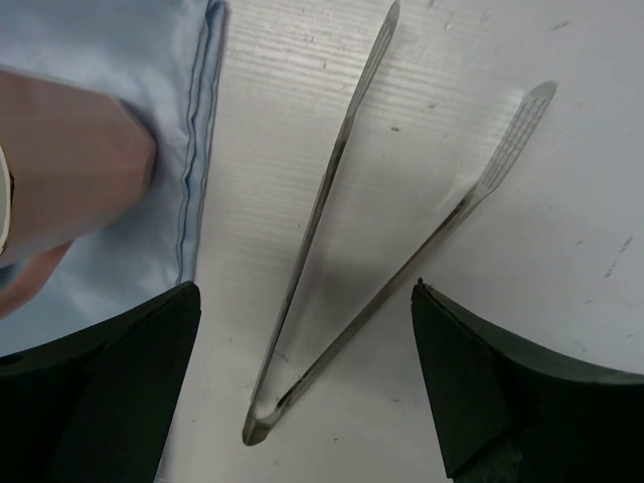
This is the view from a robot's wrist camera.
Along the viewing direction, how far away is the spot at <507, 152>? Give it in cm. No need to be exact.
21 centimeters
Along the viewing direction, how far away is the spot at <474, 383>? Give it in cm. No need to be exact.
9 centimeters
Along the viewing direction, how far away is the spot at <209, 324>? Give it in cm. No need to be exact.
27 centimeters
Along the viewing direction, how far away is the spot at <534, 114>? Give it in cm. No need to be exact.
20 centimeters
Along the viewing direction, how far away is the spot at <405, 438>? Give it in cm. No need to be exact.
27 centimeters
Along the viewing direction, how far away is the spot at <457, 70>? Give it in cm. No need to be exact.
20 centimeters
